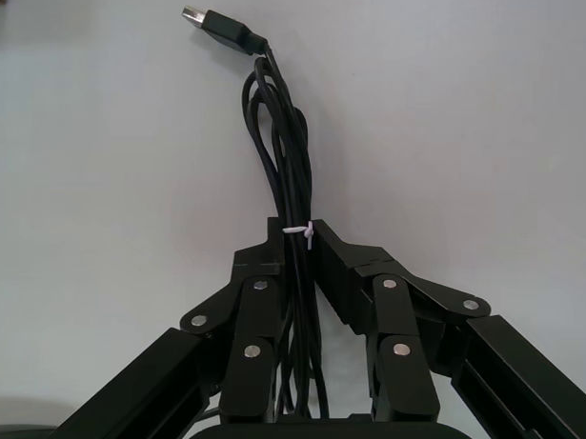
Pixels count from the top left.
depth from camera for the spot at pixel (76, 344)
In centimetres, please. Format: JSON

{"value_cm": 18.8}

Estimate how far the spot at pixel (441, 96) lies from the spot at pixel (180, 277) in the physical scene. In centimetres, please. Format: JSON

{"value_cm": 13.0}

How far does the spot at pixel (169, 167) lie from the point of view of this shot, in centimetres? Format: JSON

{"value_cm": 17.9}

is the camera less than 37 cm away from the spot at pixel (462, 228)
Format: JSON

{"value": true}

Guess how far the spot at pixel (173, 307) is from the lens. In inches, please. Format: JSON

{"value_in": 7.1}

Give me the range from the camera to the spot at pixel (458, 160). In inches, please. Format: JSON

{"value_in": 6.3}

